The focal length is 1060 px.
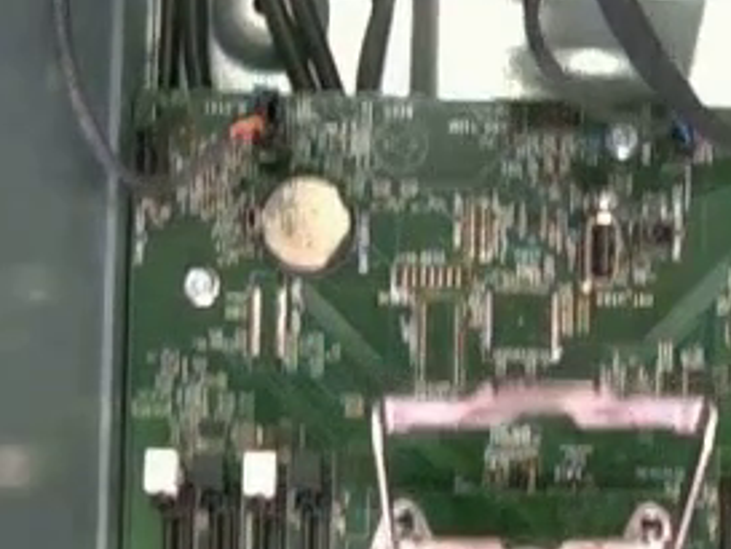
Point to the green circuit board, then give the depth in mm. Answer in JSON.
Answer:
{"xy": [528, 247], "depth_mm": 242}

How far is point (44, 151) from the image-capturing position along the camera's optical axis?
0.686 ft

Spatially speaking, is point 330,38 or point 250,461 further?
point 330,38

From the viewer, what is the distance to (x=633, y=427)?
0.775ft

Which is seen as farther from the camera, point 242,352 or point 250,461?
point 242,352

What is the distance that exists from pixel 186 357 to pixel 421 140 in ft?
0.240

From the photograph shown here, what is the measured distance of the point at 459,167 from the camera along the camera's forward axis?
0.803 feet

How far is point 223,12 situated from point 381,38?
0.131 ft

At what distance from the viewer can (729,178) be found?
0.784 feet

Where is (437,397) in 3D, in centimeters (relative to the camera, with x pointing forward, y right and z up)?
(24.0, 1.7, -2.8)

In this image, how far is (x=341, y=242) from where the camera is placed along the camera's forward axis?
0.785ft

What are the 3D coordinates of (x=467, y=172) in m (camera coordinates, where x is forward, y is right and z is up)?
(0.245, 0.024, 0.023)

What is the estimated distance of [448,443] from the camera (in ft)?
0.787

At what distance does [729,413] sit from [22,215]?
0.507ft

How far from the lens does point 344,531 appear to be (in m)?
0.241

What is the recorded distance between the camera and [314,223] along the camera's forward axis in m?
0.240

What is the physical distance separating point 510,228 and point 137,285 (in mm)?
86

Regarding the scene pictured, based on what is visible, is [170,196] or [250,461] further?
[170,196]
